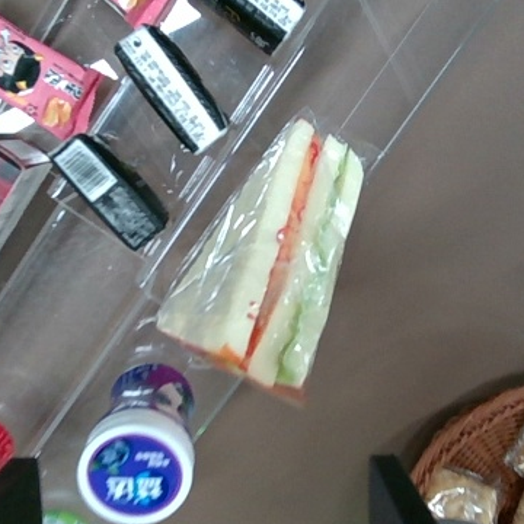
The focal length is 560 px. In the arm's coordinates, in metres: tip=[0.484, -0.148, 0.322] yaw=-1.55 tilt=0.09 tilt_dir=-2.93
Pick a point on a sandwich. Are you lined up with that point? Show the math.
Sandwich: at (246, 304)
Going straight down, the gripper lands at: (218, 362)
Error right in the picture ≈ 0.012 m
Error up in the picture ≈ 0.020 m
Picture right, in the arm's axes = (cos(yaw), sin(yaw)) = (cos(-1.55), sin(-1.55)) = (0.021, -1.000)
Picture up, in the arm's axes = (-sin(yaw), cos(yaw)) = (1.000, 0.021)
Move = error right * picture right + error up * picture up = 0.012 * (0.021, -1.000) + 0.020 * (1.000, 0.021) = (0.020, -0.012) m
Target = tip + move = (0.484, -0.148) + (0.020, -0.012) = (0.504, -0.160) m
Length of the move = sqrt(0.020^2 + (-0.012)^2) = 0.023 m
Lined up (within 0.02 m)? 0.023 >= 0.02, so no
